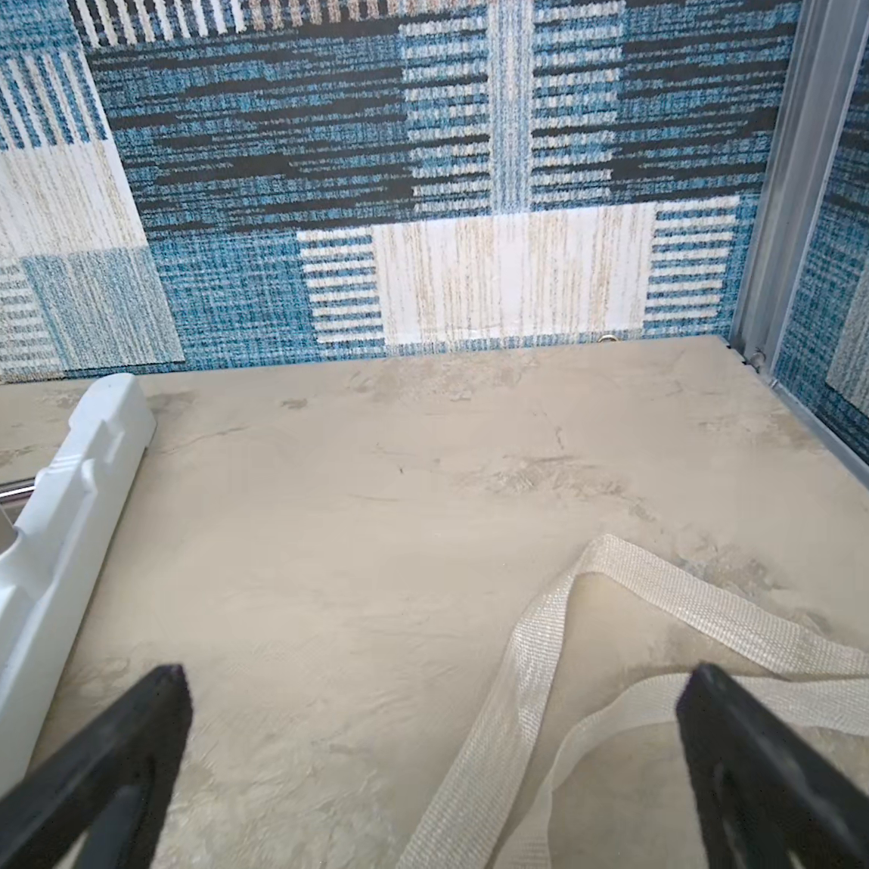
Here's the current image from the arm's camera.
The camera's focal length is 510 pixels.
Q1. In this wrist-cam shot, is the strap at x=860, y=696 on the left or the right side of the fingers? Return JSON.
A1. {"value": "right"}

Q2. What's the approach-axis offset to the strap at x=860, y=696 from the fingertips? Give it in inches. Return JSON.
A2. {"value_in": 2.9}

